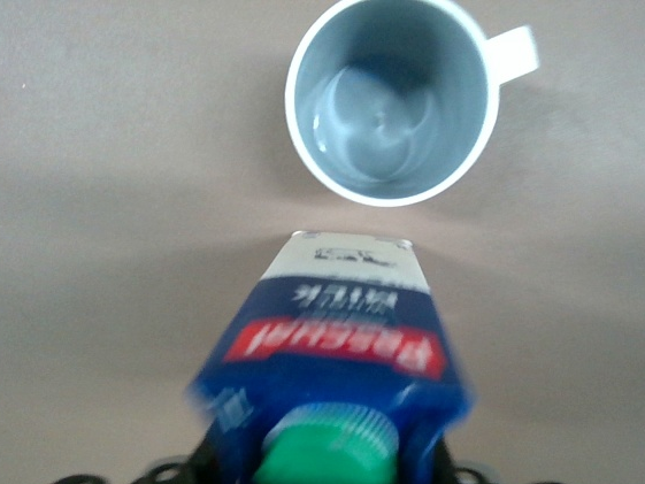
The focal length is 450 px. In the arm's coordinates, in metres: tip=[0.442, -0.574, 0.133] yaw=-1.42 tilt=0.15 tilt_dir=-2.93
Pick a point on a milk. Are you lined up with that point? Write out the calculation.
Milk: at (329, 344)
Spot straight below the gripper: (339, 325)
Gap right in the image ~ 0.003 m
Gap up in the image ~ 0.054 m, ignoring height (the point only appears below the landing spot because of the viewpoint)
Image right, in the arm's axes = (cos(yaw), sin(yaw)) = (cos(-1.42), sin(-1.42)) = (0.150, -0.989)
Image up, in the arm's axes = (-sin(yaw), cos(yaw)) = (0.989, 0.150)
Move = gap right * image right + gap up * image up = 0.003 * (0.150, -0.989) + 0.054 * (0.989, 0.150) = (0.054, 0.005) m
Goal = tip + move = (0.442, -0.574) + (0.054, 0.005) = (0.496, -0.569) m
Length of the move = sqrt(0.054**2 + 0.005**2) = 0.054 m
Lined up (within 0.02 m)? 0.054 >= 0.02, so no
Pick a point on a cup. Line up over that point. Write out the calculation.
Cup: at (391, 99)
Spot straight below the gripper: (339, 325)
Gap right in the image ~ 0.033 m
Gap up in the image ~ 0.141 m
Image right, in the arm's axes = (cos(yaw), sin(yaw)) = (cos(-1.42), sin(-1.42)) = (0.150, -0.989)
Image up, in the arm's axes = (-sin(yaw), cos(yaw)) = (0.989, 0.150)
Move = gap right * image right + gap up * image up = 0.033 * (0.150, -0.989) + 0.141 * (0.989, 0.150) = (0.144, -0.011) m
Goal = tip + move = (0.442, -0.574) + (0.144, -0.011) = (0.586, -0.585) m
Length of the move = sqrt(0.144**2 + (-0.011)**2) = 0.144 m
Lined up to begin with (within 0.02 m)? 0.144 >= 0.02, so no
